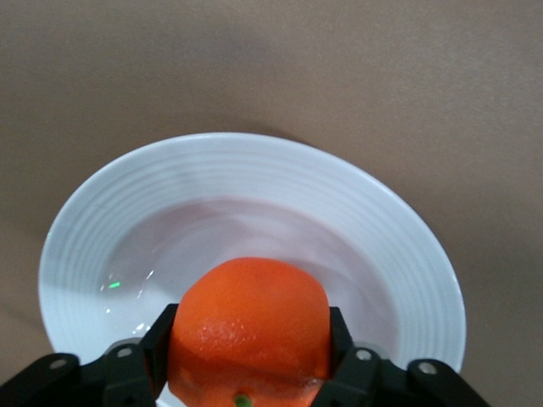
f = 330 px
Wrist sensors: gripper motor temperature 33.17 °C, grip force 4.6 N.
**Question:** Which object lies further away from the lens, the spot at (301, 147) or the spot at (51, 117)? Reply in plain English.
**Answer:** Farther: the spot at (51, 117)

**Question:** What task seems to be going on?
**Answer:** Moving an orange into or out of a dish

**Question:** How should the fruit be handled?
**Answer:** Gently, without squeezing hard

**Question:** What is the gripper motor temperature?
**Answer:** The gripper motor temperature is 33.17 °C.

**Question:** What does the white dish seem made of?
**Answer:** Glazed ceramic, or similar glossy material

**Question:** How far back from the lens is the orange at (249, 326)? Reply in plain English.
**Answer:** 0.123m, roughly.

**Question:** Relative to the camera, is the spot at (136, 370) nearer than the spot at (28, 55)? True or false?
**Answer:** True

